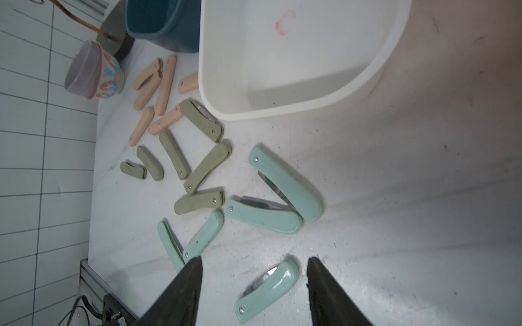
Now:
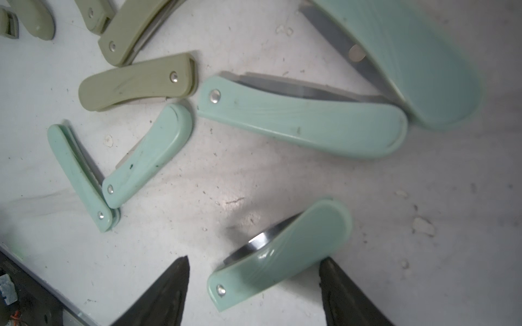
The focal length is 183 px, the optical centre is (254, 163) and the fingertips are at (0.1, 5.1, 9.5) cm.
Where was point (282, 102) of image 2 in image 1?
[256, 211]
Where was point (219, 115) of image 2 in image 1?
[233, 216]
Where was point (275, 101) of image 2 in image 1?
[253, 210]
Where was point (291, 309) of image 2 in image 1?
[278, 322]
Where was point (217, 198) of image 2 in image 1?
[236, 256]
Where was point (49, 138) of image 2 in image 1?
[157, 228]
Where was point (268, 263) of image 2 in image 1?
[264, 294]
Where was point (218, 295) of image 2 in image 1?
[240, 314]
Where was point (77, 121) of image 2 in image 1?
[170, 218]
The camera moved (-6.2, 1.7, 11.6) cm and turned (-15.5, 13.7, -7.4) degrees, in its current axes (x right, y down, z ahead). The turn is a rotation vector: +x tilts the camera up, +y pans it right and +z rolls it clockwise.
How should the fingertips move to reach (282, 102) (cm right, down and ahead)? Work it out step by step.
Same point in image 1: (256, 211)
Lens distortion: small
Corrected for the turn = (256, 211) rotated by (15.5, -13.7, 7.4) degrees = (209, 158)
Disparity in x = 209 - 282 = -73 px
Pixels from centre = 209 - 254 = -45 px
Depth = (focal length * move right - pixels from centre * move ahead) / disparity = (183 * (-6.2) - (-45) * 11.6) / (-73) = (-1134.6 - (-522)) / (-73) = -612.6 / (-73) = 8.4 cm
Right of the camera ~ 1.3 cm
Down from the camera ~ -2.6 cm
Offset = (right, down, depth) - fingertips = (1.3, -2.6, 8.4) - (0.1, 5.1, 9.5) = (1.2, -7.7, -1.1) cm
If I closed now, would that point be between the fingertips? no
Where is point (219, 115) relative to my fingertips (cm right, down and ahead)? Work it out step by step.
Same point in image 1: (233, 216)
Lens distortion: small, but non-square pixels can throw off triangulation
Depth by eye ~ 9.7 cm
Right of the camera ~ -1.9 cm
Down from the camera ~ -2.3 cm
Offset = (right, down, depth) - fingertips = (-1.9, -2.3, 9.7) - (0.1, 5.1, 9.5) = (-2.0, -7.4, 0.2) cm
If I closed now, would that point be between the fingertips? no
